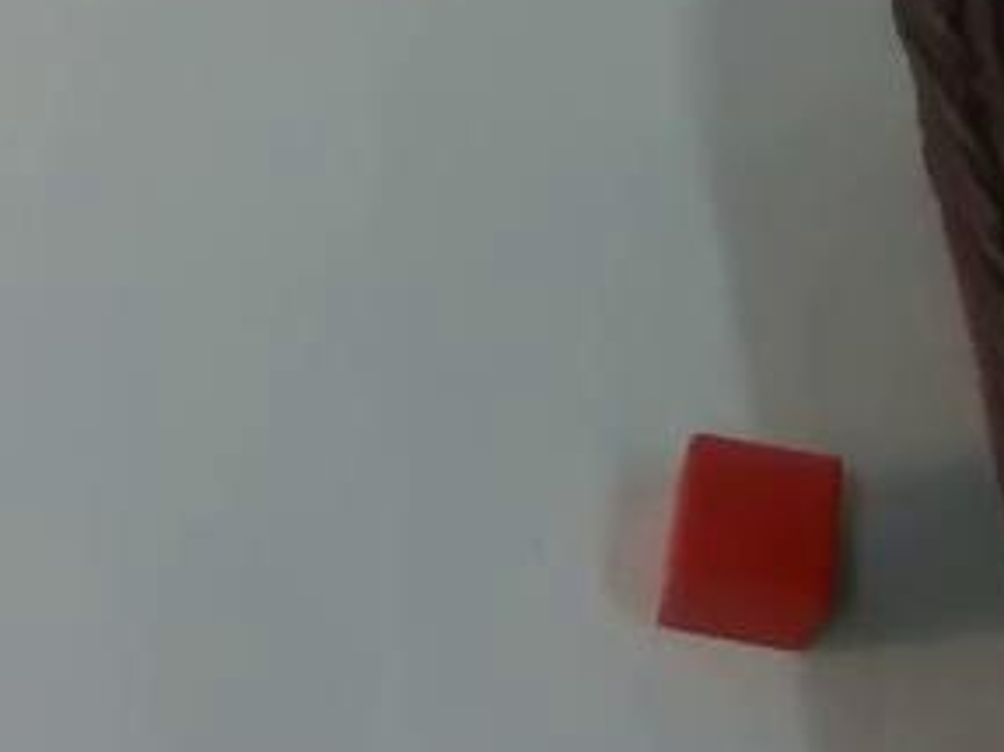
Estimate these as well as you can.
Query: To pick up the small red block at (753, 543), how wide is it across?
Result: 0.030m
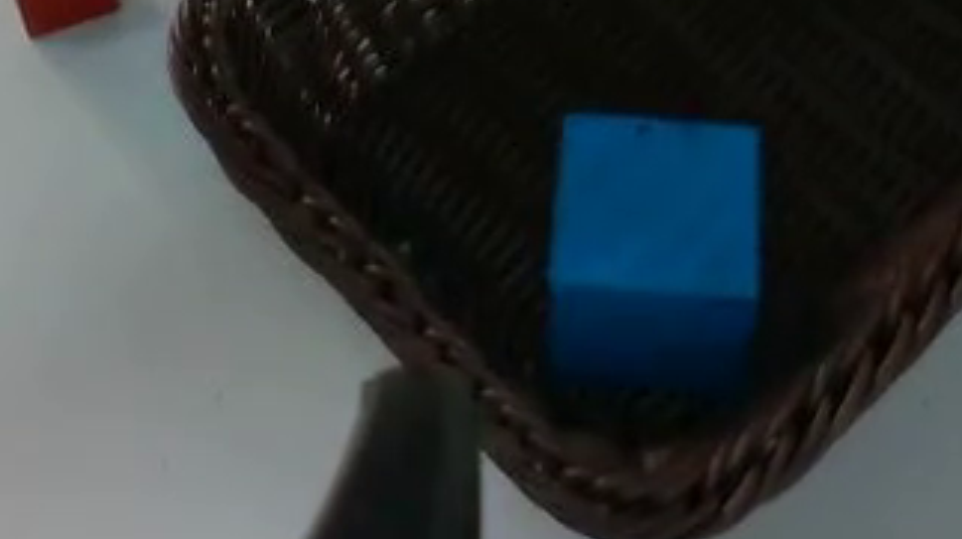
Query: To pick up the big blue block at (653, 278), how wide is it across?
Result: 0.050m
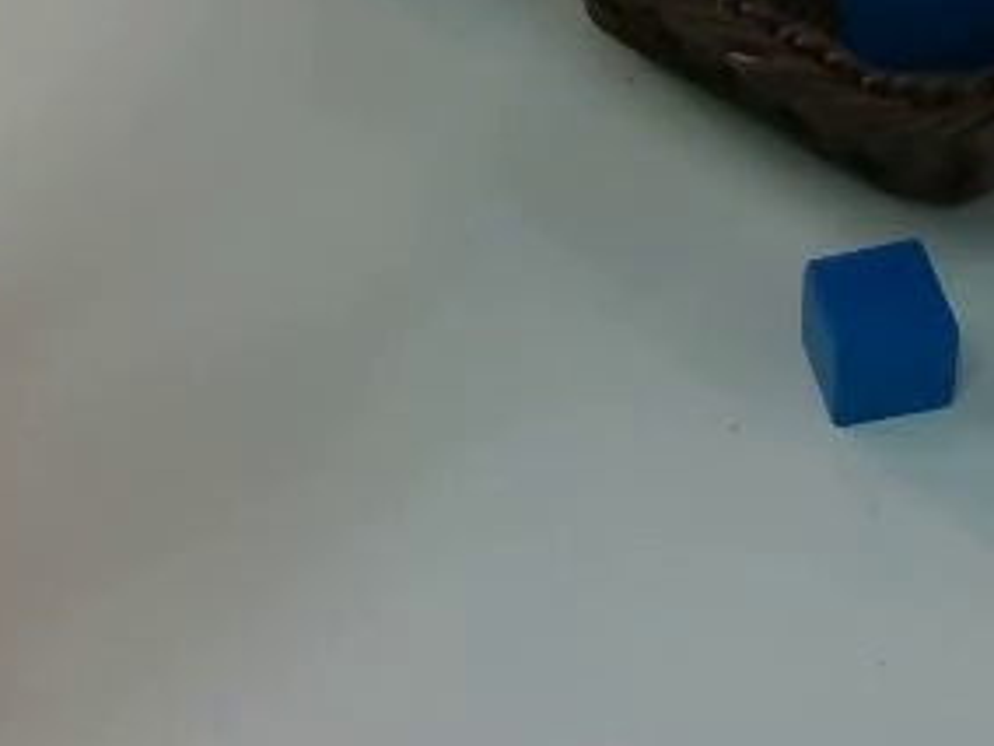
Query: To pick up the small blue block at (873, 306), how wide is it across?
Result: 0.035m
